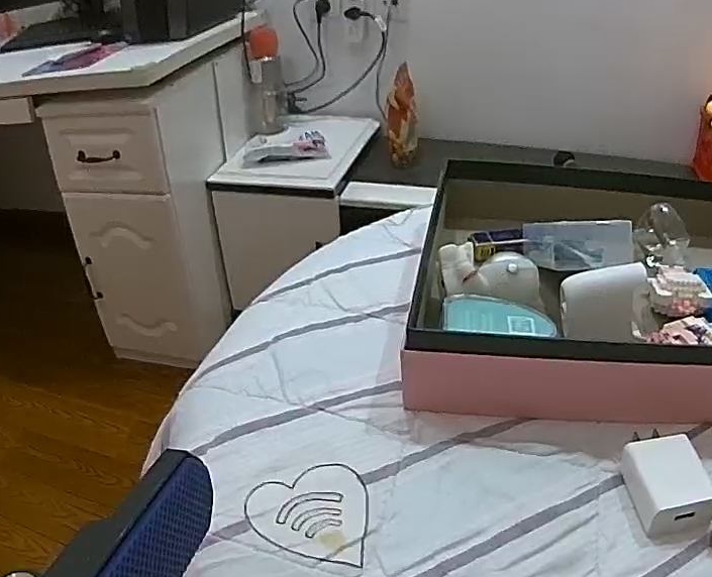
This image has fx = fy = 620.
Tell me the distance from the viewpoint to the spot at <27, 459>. 124.4 centimeters
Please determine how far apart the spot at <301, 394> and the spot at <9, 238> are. 216.7 centimeters
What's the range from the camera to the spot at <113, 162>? 116.7 centimeters
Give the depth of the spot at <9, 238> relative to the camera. 209.5 centimeters
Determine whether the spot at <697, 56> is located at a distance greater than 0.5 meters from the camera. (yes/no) yes
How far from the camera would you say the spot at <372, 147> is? 146.7 centimeters
